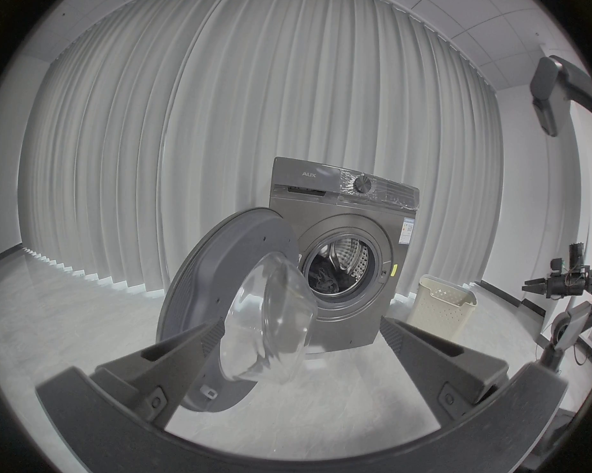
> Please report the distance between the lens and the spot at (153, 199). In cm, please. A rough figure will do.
79 cm
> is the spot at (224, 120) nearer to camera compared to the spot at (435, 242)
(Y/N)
Y
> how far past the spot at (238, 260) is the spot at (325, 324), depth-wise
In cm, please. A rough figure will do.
45 cm
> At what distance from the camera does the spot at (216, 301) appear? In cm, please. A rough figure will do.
19 cm
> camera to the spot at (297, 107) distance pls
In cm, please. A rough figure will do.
82 cm
